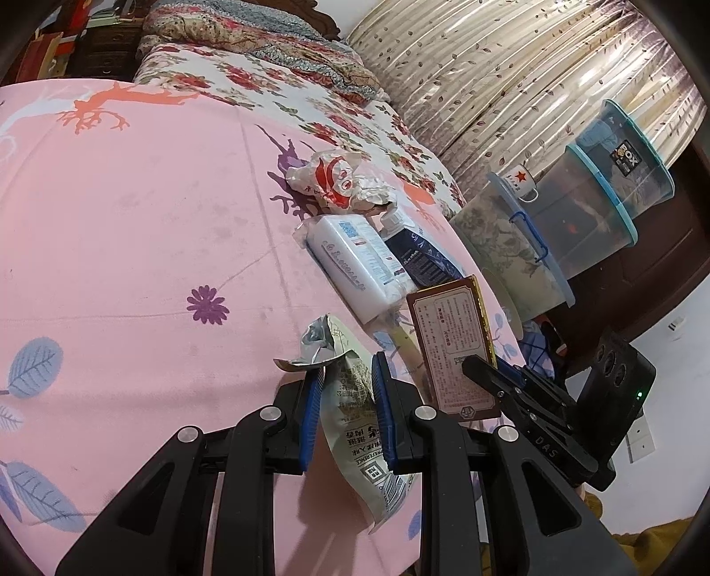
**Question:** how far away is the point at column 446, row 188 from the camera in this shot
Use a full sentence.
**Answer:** The point at column 446, row 188 is at a depth of 116.5 cm.

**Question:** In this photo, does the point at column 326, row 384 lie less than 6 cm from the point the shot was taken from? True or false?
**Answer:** False.

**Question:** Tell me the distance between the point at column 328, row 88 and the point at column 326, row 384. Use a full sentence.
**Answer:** Measured point to point, the point at column 328, row 88 and the point at column 326, row 384 are 149.9 cm apart.

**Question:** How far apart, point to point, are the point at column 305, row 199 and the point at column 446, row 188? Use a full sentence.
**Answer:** Going straight from the point at column 305, row 199 to the point at column 446, row 188 covers 111.2 cm.

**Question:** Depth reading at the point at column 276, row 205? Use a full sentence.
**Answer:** The distance from the camera to the point at column 276, row 205 is 23.7 cm.

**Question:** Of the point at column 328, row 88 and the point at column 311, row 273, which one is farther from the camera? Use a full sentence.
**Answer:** Of the point at column 311, row 273 and the point at column 328, row 88, the one farther from the camera is the point at column 328, row 88.

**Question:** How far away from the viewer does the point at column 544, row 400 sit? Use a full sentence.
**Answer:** Along the camera's viewing axis, the point at column 544, row 400 is 18.3 cm out.

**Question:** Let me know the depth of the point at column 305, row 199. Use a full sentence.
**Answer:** The range from the camera to the point at column 305, row 199 is 27.5 cm.

